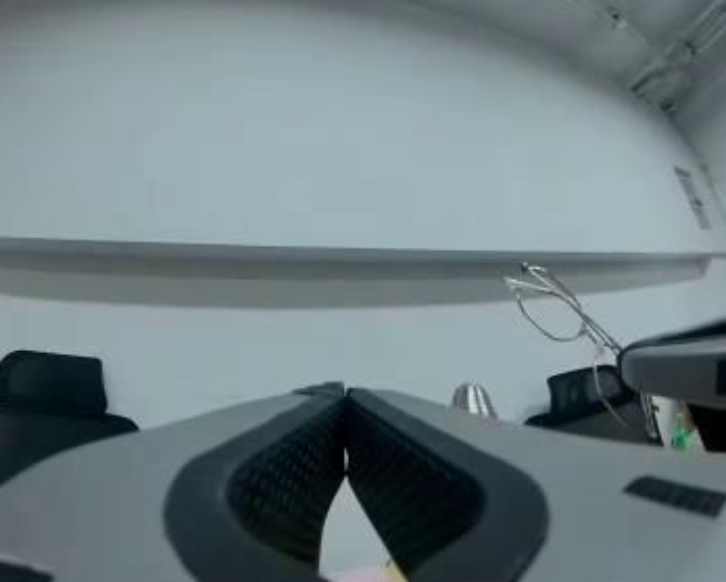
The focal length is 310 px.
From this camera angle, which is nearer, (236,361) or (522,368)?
(236,361)

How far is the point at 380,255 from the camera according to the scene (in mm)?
950

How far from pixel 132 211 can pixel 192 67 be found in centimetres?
61.4

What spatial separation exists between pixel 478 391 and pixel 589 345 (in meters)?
1.224

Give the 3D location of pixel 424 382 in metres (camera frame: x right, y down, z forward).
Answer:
(0.194, 0.292, 0.990)

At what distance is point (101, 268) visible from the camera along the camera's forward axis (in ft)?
2.590

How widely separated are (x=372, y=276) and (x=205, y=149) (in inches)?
26.09

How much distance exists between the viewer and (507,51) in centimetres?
145.2

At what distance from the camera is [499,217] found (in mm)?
1051

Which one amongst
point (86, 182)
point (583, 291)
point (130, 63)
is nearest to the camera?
point (86, 182)

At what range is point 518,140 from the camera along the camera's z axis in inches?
47.61

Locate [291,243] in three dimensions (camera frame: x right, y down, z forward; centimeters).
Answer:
(-19.4, -12.7, 82.5)

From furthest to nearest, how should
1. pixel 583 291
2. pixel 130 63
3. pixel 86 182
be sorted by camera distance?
pixel 583 291 > pixel 130 63 > pixel 86 182

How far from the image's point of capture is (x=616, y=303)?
4.320 feet

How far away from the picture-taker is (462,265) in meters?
1.128

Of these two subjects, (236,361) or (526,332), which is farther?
(526,332)

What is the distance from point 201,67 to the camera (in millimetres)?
877

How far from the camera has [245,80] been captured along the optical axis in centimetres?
91.4

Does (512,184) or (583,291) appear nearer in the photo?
(512,184)

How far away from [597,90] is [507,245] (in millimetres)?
1840

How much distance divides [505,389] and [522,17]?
7.179 ft

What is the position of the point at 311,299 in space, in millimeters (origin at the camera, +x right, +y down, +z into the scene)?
(-156, 27, 957)

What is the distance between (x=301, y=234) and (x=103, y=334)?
0.660 metres
